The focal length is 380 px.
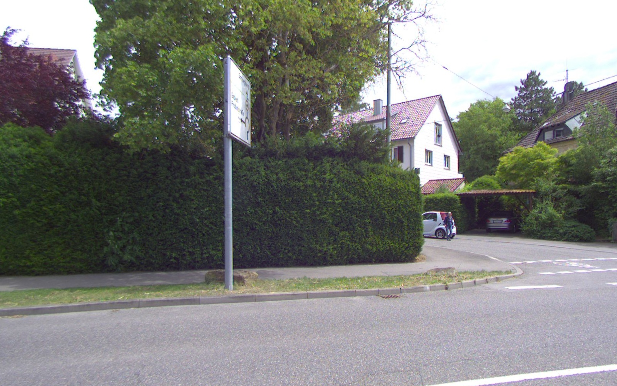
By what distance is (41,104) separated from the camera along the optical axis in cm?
1148

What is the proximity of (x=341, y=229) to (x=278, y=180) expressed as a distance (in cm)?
247

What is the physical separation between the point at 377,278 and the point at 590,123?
2267 cm

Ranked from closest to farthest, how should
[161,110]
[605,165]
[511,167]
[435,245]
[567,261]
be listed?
[161,110] < [567,261] < [435,245] < [605,165] < [511,167]

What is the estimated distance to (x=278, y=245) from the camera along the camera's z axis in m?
11.4

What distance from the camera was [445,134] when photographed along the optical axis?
122 ft

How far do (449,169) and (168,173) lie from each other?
32.6 metres

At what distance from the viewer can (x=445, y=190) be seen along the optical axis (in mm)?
25110

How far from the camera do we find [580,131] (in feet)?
80.9

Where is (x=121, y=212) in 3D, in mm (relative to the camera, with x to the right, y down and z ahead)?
(-4991, 506, 10224)

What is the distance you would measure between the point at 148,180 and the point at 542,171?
26765 millimetres

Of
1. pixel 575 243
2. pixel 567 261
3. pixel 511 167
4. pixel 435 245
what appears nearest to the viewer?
pixel 567 261

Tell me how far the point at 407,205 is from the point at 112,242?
887cm

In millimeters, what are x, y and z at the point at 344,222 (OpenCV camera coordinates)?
(1154, 900, 12067)

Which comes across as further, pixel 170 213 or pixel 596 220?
pixel 596 220

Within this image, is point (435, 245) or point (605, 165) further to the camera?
point (605, 165)

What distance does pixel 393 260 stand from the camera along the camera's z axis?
12.2m

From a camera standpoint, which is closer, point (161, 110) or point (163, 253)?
point (161, 110)

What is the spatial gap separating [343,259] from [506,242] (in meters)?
10.6

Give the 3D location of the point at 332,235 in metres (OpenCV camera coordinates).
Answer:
(0.76, 1.26, 11.85)

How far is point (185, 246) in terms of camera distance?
10.7 metres

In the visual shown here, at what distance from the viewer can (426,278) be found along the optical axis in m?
8.46

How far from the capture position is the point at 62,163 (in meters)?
10.1
